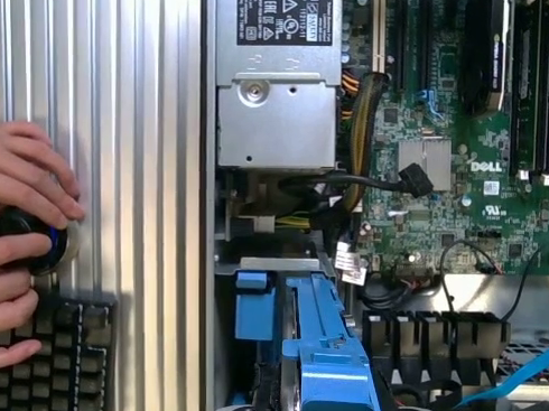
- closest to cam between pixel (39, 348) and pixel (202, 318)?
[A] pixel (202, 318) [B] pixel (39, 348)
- [A]
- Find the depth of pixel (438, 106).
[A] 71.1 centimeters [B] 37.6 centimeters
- [B]
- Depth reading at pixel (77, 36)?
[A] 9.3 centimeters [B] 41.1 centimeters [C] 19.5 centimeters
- [B]
